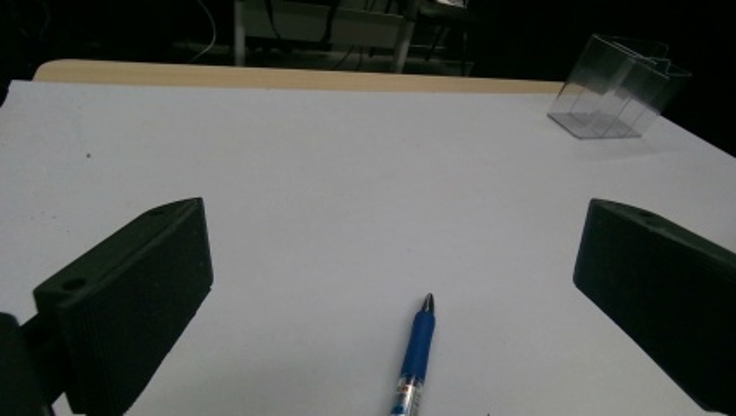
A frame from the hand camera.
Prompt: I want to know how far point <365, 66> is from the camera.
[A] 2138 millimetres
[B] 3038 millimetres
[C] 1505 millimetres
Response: A

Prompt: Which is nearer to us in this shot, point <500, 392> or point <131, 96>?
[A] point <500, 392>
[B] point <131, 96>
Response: A

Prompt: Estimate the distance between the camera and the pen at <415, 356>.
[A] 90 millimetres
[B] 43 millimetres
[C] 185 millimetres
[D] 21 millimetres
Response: C

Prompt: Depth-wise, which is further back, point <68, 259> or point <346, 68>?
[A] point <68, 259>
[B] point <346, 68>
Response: B

